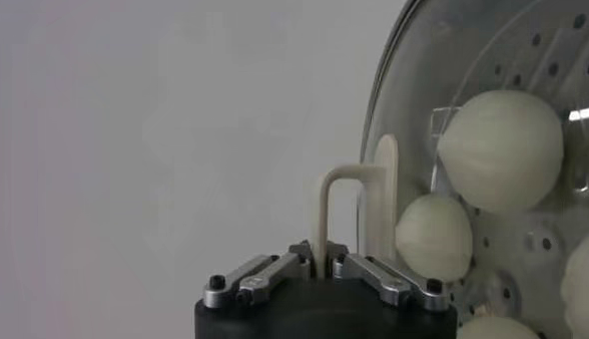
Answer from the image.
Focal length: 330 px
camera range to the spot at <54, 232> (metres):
0.468
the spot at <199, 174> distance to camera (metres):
0.475
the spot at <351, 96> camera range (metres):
0.488
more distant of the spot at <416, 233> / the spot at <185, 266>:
spot at <185, 266>
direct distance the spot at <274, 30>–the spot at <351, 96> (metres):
0.149
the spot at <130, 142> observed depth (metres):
0.471
